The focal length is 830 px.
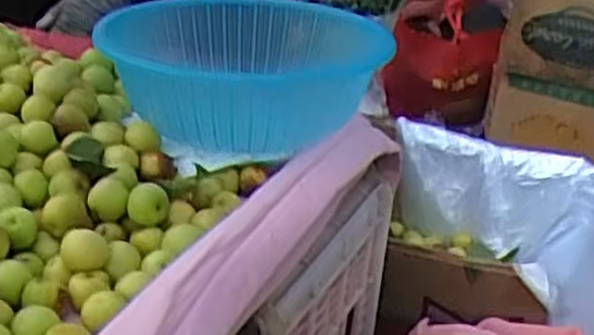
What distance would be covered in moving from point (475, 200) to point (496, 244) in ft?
0.254

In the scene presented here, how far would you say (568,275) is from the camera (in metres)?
1.034

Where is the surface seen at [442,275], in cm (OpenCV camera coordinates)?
(17.8, 13.2, 102.0)

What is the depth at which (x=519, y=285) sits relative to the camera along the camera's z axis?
3.344 feet

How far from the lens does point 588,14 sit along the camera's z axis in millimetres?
1569

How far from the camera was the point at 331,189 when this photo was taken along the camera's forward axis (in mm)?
753

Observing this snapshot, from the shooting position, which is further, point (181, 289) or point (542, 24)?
point (542, 24)

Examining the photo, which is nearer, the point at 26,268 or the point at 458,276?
the point at 26,268

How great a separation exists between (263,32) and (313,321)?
1.174 feet

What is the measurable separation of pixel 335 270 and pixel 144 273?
256mm

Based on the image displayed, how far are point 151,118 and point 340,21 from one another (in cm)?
26.9

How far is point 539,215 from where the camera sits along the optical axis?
130.1cm

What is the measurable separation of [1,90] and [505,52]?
1205 mm

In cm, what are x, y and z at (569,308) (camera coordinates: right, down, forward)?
(33.4, 17.3, 102.5)

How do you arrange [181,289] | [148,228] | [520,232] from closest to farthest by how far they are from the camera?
[181,289] < [148,228] < [520,232]

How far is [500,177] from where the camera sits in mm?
1327

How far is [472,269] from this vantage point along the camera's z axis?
1014mm

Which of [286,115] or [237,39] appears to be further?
[237,39]

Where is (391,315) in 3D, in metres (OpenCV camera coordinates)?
(0.121, 0.189, 1.060)

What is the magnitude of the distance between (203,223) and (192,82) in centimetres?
12.3

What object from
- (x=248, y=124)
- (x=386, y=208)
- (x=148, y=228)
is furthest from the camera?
(x=386, y=208)

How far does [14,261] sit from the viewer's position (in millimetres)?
600

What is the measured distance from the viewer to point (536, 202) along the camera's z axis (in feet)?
4.275
